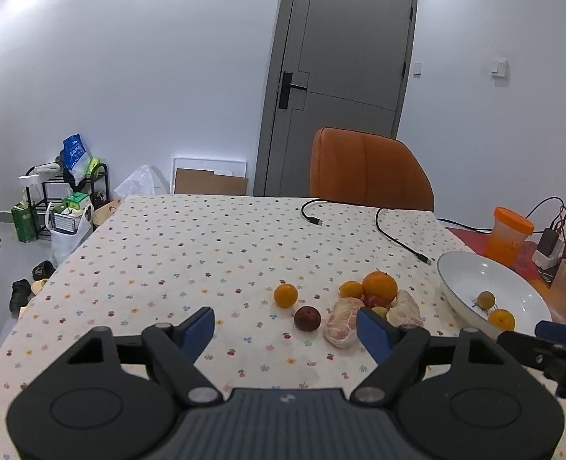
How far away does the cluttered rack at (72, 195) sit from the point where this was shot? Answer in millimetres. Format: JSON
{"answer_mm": 1354}
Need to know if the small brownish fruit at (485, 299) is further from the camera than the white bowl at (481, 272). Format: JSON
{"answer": false}
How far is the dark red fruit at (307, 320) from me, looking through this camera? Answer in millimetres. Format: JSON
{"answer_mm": 262}
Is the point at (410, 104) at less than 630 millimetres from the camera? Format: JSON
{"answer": false}
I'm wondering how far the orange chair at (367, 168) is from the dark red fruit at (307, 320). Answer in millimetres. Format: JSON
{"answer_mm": 632}
